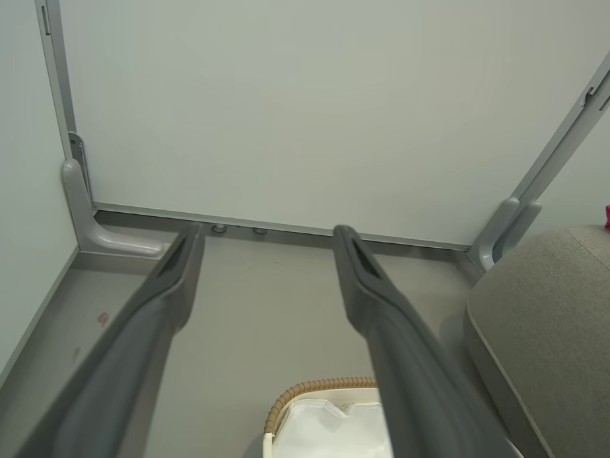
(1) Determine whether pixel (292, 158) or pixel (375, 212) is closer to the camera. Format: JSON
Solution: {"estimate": "pixel (292, 158)"}
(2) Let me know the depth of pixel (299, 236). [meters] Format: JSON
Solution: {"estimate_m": 0.874}
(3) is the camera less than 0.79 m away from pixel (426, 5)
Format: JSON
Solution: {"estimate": true}
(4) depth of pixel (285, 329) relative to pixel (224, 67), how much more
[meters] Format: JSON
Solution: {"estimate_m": 0.117}
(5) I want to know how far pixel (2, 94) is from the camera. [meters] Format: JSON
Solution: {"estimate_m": 0.296}
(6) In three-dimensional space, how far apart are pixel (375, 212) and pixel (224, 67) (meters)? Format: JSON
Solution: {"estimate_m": 0.466}
